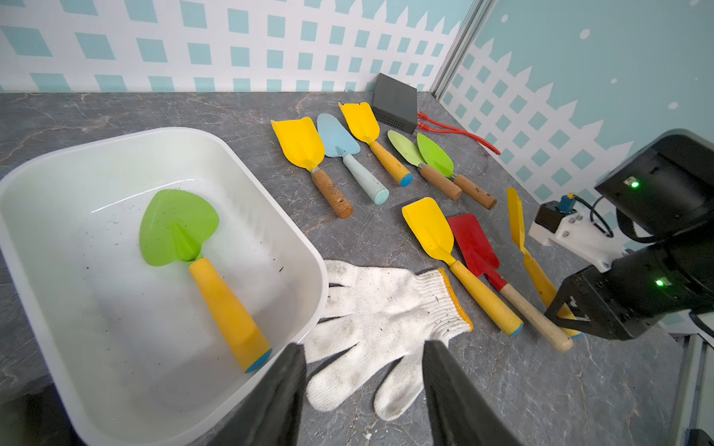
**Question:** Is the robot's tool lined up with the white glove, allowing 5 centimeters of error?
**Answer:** no

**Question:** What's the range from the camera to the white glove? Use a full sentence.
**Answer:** Relative to the camera, the white glove sits at a depth of 28.5 centimeters.

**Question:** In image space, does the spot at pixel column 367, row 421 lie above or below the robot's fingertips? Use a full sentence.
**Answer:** The spot at pixel column 367, row 421 appears below the robot's fingertips in the image.

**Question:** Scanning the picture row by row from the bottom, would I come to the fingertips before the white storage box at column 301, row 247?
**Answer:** Yes.

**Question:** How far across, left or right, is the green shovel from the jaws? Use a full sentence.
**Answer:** For the fingers to line up with the green shovel, the hand should shift 17.3 centimeters to the left.

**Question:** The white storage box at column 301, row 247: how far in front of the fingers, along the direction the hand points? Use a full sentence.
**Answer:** Moving straight along its axis, the tool tip reaches the level of the white storage box after 13.2 centimeters.

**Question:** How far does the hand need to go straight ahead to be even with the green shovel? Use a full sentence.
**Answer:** Along the gripper's pointing direction, the green shovel lies ahead of the fingertips by 14.6 centimeters.

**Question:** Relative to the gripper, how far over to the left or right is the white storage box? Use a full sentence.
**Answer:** The lateral move that lines the hand up with the white storage box is 5.4 centimeters to the left.

